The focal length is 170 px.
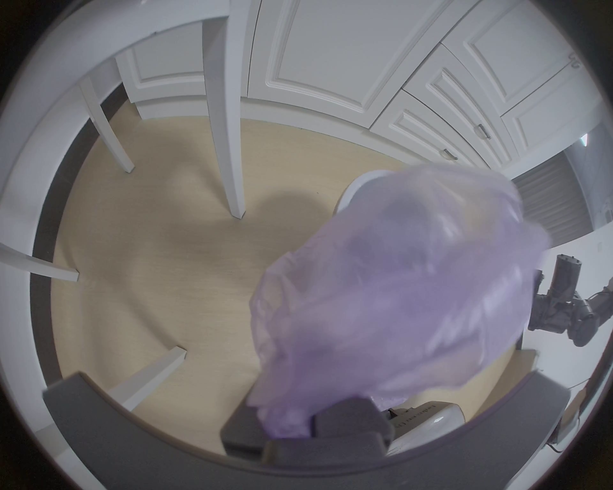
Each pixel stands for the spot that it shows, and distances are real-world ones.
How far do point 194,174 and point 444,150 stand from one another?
2.938ft

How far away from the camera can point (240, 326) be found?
30.7 cm

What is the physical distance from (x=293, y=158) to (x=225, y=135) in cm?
33.7

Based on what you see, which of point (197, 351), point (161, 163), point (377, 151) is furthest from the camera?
point (377, 151)

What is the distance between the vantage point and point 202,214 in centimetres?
34.1

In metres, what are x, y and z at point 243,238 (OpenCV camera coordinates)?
(-0.140, -0.014, 0.356)

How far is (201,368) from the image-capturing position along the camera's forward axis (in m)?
0.257

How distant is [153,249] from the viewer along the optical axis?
0.939ft

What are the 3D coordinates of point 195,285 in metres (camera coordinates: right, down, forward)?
(-0.231, 0.084, 0.300)

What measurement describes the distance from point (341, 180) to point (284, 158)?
185 millimetres

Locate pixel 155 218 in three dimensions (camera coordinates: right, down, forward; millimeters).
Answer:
(-355, -64, 302)

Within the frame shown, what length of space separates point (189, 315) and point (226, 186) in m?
0.266

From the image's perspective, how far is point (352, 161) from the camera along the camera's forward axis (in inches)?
20.66

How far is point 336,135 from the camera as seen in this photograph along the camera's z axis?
0.521 metres

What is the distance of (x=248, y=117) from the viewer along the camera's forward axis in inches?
17.10

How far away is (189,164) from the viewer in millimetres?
357

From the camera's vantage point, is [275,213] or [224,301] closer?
[224,301]

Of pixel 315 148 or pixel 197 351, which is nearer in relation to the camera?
pixel 197 351

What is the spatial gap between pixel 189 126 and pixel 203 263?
0.443 metres

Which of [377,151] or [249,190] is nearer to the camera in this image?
[249,190]

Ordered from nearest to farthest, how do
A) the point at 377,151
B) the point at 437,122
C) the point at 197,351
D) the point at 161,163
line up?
the point at 197,351
the point at 161,163
the point at 437,122
the point at 377,151

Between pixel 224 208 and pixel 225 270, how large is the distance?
0.481 ft

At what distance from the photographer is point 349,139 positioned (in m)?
0.538
